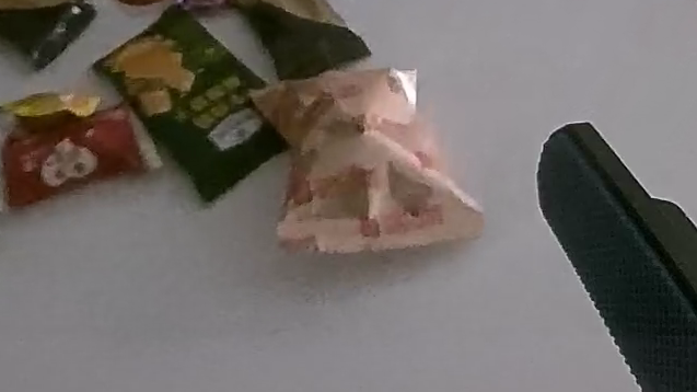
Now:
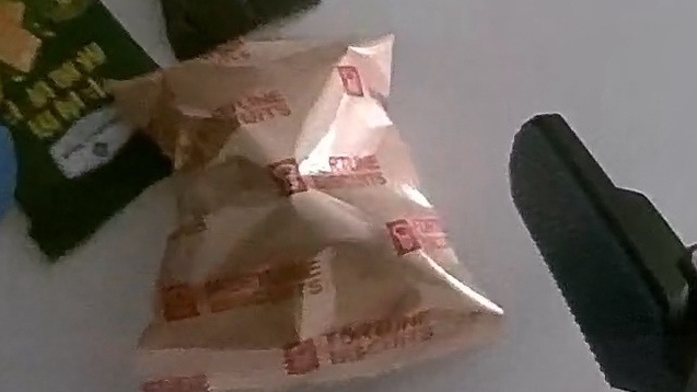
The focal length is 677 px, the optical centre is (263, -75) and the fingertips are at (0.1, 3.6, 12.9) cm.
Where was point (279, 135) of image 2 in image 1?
[353, 106]
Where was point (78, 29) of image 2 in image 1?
[220, 67]
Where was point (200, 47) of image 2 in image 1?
[300, 76]
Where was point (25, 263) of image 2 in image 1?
[191, 203]
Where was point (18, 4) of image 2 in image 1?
[177, 54]
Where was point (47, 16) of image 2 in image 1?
[198, 61]
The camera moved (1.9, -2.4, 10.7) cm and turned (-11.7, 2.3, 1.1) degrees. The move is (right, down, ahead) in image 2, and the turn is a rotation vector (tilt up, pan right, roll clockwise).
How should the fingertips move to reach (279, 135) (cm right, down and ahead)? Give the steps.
Match in image 1: (353, 106)
Lens distortion: small
Corrected for the turn = (353, 106) rotated by (11.7, -2.3, -1.1) degrees = (325, -38)
Parallax in y = -38 - 135 = -173 px
Pixels from centre = -38 - (-75) = 37 px
Depth = (focal length * move down - pixels from centre * move ahead) / parallax = (677 * (-2.4) - 37 * 10.7) / (-173) = (-1624.8 - 395.9) / (-173) = -2020.7 / (-173) = 11.7 cm
Right of the camera: about 0.3 cm
Down from the camera: about 3.8 cm
Offset = (right, down, depth) - fingertips = (0.3, 3.8, 11.7) - (0.1, 3.6, 12.9) = (0.2, 0.2, -1.2) cm
Would closing now pinch that exact spot? yes
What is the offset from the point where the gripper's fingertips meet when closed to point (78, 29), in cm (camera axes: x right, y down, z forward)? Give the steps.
Match in image 1: (220, 67)
Lens distortion: small
Corrected for the turn = (220, 67) rotated by (11.7, -2.3, -1.1) degrees = (195, -72)
Parallax in x = 195 - 78 = 117 px
Pixels from centre = 195 - 263 = -68 px
Depth = (focal length * move right - pixels from centre * move ahead) / parallax = (677 * 1.9 - (-68) * 10.7) / 117 = (1286.3 - (-727.6)) / 117 = 2013.9 / 117 = 17.2 cm
Right of the camera: about -4.9 cm
Down from the camera: about 2.7 cm
Offset = (right, down, depth) - fingertips = (-4.9, 2.7, 17.2) - (0.1, 3.6, 12.9) = (-5.0, -0.9, 4.3) cm
Would closing now pinch that exact spot? no
